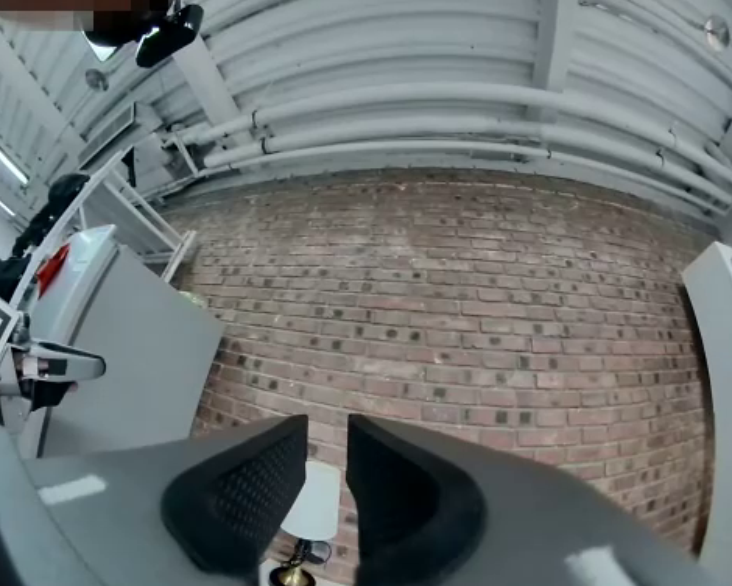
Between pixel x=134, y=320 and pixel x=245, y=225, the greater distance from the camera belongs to pixel x=245, y=225.
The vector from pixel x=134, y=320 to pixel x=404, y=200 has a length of 45 in.
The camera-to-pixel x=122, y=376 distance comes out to 15 in.
